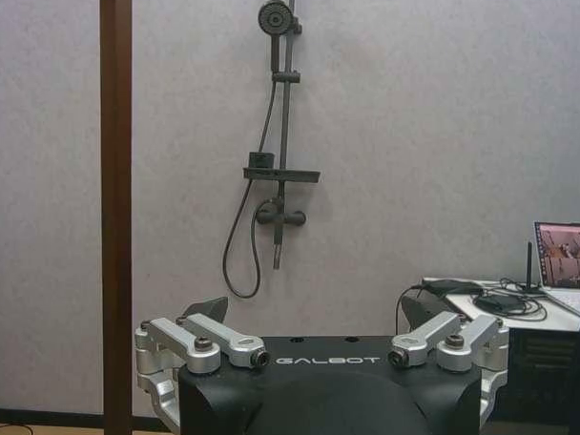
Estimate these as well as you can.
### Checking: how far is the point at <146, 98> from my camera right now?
Approximately 1.50 m.

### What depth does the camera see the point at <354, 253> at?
Approximately 1.53 m.

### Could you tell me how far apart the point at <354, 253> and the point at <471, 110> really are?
Approximately 0.73 m.

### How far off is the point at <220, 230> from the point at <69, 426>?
Approximately 1.10 m.

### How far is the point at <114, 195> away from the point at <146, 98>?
Approximately 0.96 m.

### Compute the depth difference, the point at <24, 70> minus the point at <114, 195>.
Approximately 0.82 m.

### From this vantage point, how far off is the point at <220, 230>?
Approximately 1.54 m.

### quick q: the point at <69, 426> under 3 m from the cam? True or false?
True.

